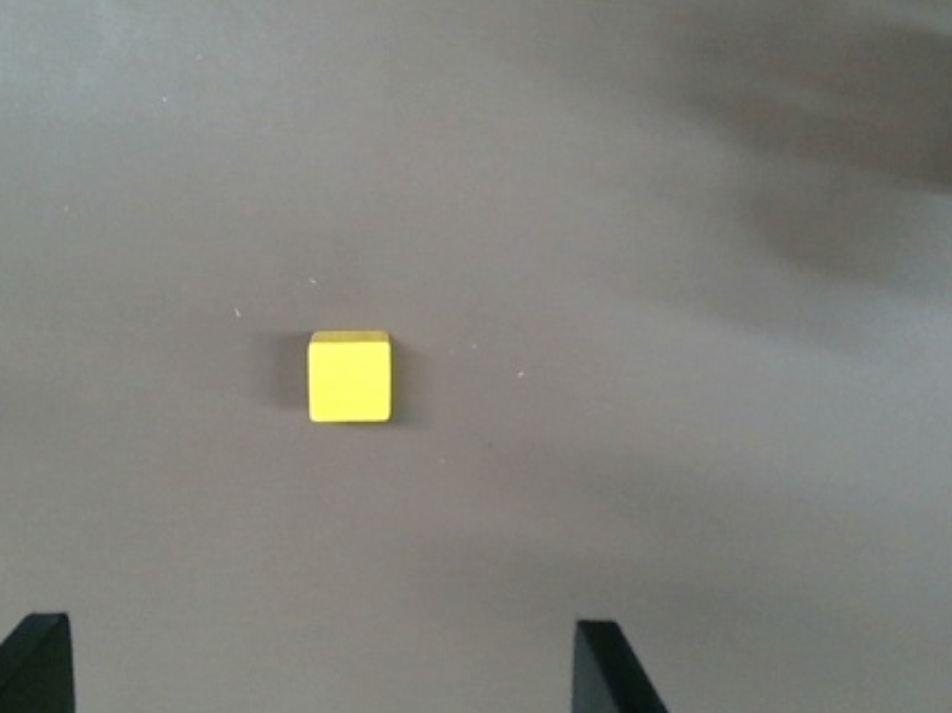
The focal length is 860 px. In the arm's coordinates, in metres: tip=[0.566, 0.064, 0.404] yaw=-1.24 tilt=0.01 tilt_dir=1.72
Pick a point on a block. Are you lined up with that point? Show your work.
Block: pixel (352, 376)
Going straight down, the gripper lands at: (369, 361)
Gap right in the image ≈ -0.010 m
Gap up in the image ≈ -0.009 m
Image right, in the arm's axes = (cos(yaw), sin(yaw)) = (cos(-1.24), sin(-1.24)) = (0.325, -0.946)
Image up, in the arm's axes = (-sin(yaw), cos(yaw)) = (0.946, 0.325)
Move = gap right × image right + gap up × image up = -0.010 × (0.325, -0.946) + (-0.009) × (0.946, 0.325) = (-0.012, 0.007) m
New position = tip + move = (0.566, 0.064) + (-0.012, 0.007) = (0.554, 0.071) m
Length of the move = √((-0.012)² + 0.007²) = 0.014 m
Lined up (within 0.02 m)? 0.014 < 0.02, so yes
